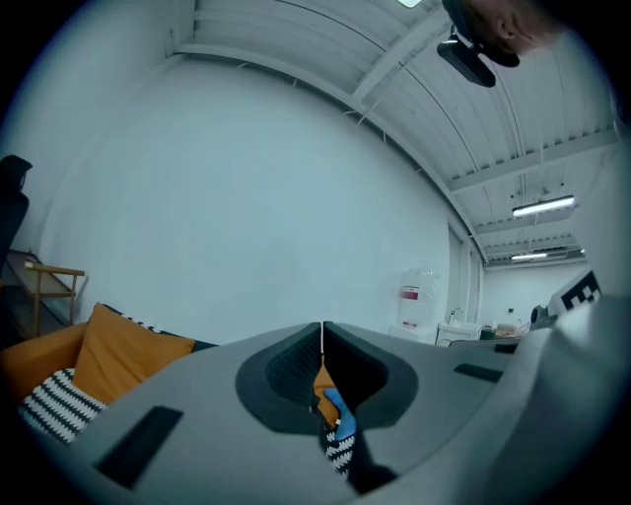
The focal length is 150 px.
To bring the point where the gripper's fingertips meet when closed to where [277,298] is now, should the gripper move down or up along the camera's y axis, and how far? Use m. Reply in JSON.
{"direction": "down", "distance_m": 0.194}

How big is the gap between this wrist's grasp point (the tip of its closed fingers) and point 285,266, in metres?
0.686

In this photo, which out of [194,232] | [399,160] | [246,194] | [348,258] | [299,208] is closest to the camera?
[194,232]

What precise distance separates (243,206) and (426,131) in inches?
81.70

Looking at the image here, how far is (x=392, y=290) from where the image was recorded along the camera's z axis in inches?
44.48

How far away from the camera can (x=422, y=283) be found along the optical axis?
39.45 inches

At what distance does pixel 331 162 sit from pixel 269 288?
0.961 metres

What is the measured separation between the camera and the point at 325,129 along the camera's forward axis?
3.378ft

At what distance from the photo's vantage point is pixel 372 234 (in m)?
1.089

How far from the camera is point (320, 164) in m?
0.959

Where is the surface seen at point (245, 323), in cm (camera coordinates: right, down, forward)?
(-36.4, 35.5, 63.8)

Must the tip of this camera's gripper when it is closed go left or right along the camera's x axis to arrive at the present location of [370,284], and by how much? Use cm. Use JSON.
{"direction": "right", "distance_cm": 35.6}

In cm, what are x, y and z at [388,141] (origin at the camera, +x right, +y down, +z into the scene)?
(80.1, -126.2, 139.7)

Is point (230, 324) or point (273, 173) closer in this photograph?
point (230, 324)

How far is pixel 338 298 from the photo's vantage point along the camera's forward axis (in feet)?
2.922

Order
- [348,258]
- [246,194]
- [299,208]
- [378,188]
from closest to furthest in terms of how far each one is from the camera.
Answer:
[246,194] < [299,208] < [348,258] < [378,188]

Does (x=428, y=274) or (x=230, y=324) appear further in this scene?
(x=428, y=274)

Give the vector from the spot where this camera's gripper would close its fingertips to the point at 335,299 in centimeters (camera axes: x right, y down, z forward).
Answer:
(9.1, 24.7, 77.0)

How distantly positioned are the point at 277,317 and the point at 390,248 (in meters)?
1.005

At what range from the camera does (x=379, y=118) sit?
3.701ft

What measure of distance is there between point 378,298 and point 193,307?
1140mm

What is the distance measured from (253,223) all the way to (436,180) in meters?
2.338

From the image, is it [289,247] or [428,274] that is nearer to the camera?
[289,247]

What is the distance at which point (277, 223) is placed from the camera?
77.9 cm

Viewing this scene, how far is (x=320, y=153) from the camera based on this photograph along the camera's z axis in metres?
0.972

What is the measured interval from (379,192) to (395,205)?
238 mm

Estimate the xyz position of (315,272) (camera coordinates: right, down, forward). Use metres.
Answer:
(-0.021, 0.128, 0.845)
